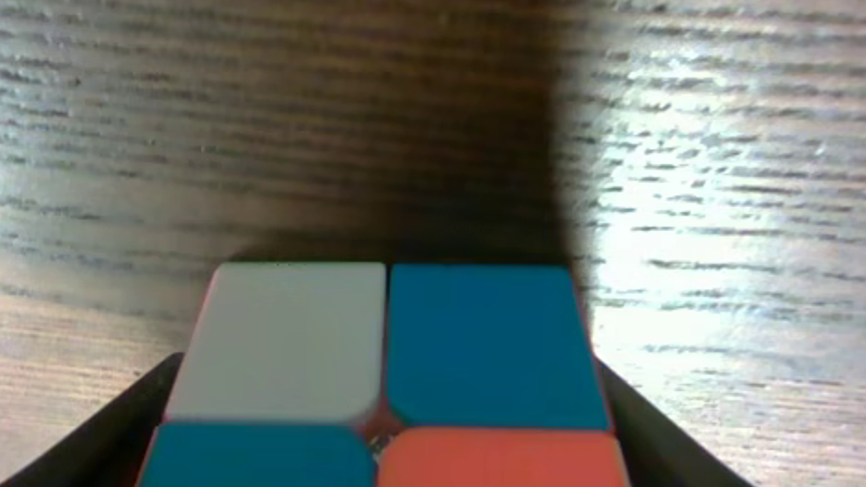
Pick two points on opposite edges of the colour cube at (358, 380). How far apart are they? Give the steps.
Real size: about 4.9 cm
Opposite edges: (176, 380), (597, 380)
Size in the image = 597 - 176 = 421 px
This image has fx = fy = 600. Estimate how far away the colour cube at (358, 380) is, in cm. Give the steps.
Distance = focal length * real size / size in the image = 600 * 4.9 / 421 = 7.0 cm
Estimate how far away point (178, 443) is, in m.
0.06
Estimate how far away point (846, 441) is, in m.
0.10
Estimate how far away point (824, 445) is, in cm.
10.3
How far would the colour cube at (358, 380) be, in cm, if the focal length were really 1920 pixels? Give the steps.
Distance = focal length * real size / size in the image = 1920 * 4.9 / 421 = 22.3 cm
